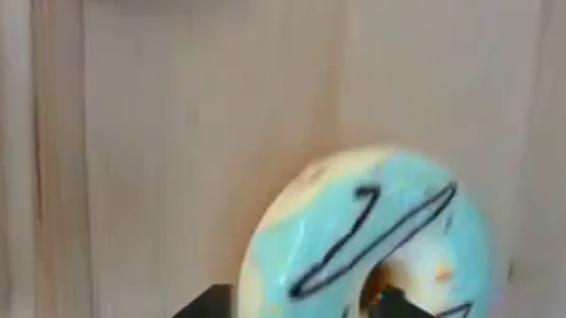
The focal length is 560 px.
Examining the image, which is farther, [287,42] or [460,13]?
[460,13]

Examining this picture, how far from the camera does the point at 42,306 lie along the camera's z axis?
14.0 centimetres

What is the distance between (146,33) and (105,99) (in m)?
0.02

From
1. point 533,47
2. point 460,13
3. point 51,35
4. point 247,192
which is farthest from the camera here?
point 533,47

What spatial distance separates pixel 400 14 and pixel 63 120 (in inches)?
4.49

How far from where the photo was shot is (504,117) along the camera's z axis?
0.23 metres

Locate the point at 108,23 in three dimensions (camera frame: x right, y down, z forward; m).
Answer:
(-0.045, -0.034, 0.146)

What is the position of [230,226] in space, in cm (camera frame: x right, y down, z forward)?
(-1.6, 2.1, 16.8)

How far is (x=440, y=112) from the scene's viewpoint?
0.21m

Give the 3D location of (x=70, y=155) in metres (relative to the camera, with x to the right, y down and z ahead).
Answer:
(-0.055, -0.001, 0.143)

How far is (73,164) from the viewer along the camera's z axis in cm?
14.3

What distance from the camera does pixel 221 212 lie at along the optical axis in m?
0.17

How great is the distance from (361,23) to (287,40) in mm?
29

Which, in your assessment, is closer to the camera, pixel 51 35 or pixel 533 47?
pixel 51 35

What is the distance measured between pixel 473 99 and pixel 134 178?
131mm

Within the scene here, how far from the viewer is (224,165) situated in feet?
0.54

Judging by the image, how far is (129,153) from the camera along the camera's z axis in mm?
151

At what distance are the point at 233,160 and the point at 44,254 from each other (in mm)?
59

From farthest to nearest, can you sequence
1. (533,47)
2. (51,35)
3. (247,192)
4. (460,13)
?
(533,47), (460,13), (247,192), (51,35)

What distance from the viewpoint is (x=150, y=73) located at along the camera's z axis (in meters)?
0.15

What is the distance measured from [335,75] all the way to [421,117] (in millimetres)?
39

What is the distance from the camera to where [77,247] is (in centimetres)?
14.4

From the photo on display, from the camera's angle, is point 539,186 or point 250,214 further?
point 539,186
